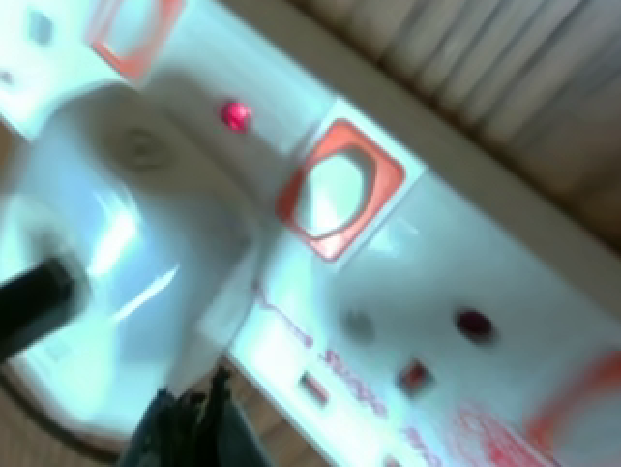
Q1. Please report the distance between the lens and the surface at (88,33).
A1. 12.7 centimeters.

Q2. What's the camera's distance to the surface at (225,55)?
A2. 11.5 centimeters.

Q3. What's the distance between the surface at (144,128) and the surface at (88,33)?
A3. 3.9 centimeters.

Q4. Please compute the straight-line distance between the surface at (534,343) and the surface at (358,76).
A4. 5.4 centimeters.

